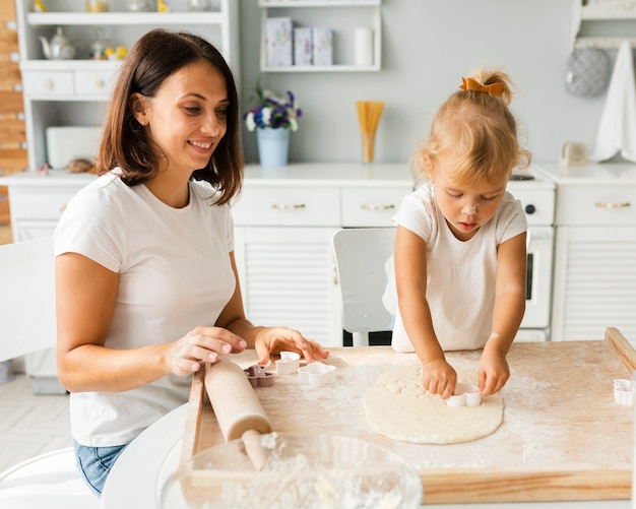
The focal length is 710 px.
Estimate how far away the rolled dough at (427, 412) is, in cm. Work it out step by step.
Endpoints: (362, 398), (503, 413)
Physical size ≈ 20.4 cm
Size in the image = sqrt((503 - 362)^2 + (413 - 398)^2) = 142 px
Depth = focal length * physical size / size in the image = 710 * 20.4 / 142 = 102.0 cm
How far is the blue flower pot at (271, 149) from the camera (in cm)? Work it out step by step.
Endpoints: (272, 128), (272, 167)
Physical size ≈ 17.7 cm
Size in the image = 167 - 128 = 39 px
Depth = focal length * physical size / size in the image = 710 * 17.7 / 39 = 322.2 cm
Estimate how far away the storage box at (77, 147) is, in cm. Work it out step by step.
Endpoints: (46, 147), (99, 147)
Physical size ≈ 23.6 cm
Size in the image = 99 - 46 = 53 px
Depth = focal length * physical size / size in the image = 710 * 23.6 / 53 = 316.2 cm
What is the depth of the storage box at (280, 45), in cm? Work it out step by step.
Endpoints: (278, 17), (278, 66)
Physical size ≈ 22.5 cm
Size in the image = 66 - 17 = 49 px
Depth = focal length * physical size / size in the image = 710 * 22.5 / 49 = 326.0 cm
